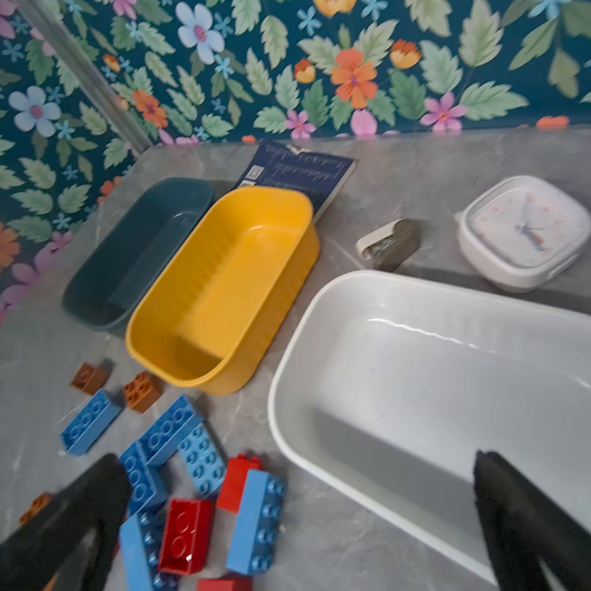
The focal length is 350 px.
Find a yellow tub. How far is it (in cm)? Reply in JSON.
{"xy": [213, 309], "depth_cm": 46.3}
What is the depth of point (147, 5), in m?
0.592
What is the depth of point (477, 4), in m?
0.392
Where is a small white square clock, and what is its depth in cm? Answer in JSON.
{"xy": [524, 225], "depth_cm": 32.5}
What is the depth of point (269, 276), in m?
0.462
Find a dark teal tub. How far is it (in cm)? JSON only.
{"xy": [115, 276], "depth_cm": 55.1}
